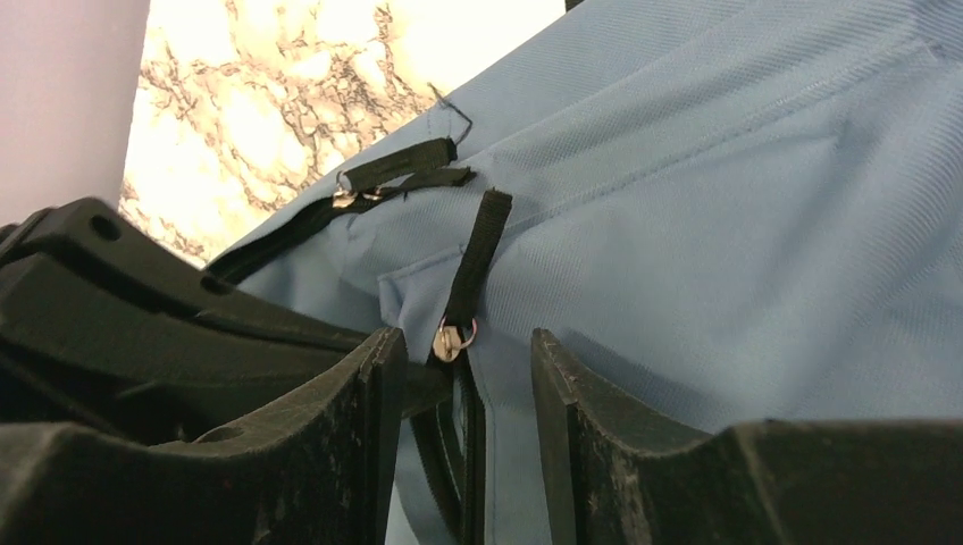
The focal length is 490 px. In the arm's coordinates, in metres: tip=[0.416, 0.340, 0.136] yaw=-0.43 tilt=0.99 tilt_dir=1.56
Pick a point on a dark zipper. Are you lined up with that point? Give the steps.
Dark zipper: at (452, 464)
Going straight down, the gripper lands at: (501, 331)
Offset right in the picture ≈ -0.022 m
Offset up in the picture ≈ -0.051 m
Picture right, in the arm's axes = (cos(yaw), sin(yaw)) = (cos(-0.43), sin(-0.43)) = (0.909, -0.417)
Picture up, in the arm's axes = (-sin(yaw), cos(yaw)) = (0.417, 0.909)
Move = offset right × picture right + offset up × picture up = -0.022 × (0.909, -0.417) + (-0.051) × (0.417, 0.909) = (-0.041, -0.037) m
New position = tip + move = (0.416, 0.340) + (-0.041, -0.037) = (0.375, 0.303) m
Distance to move = √((-0.041)² + (-0.037)²) = 0.055 m
Lined up (within 0.02 m)? 0.055 ≥ 0.02, so no
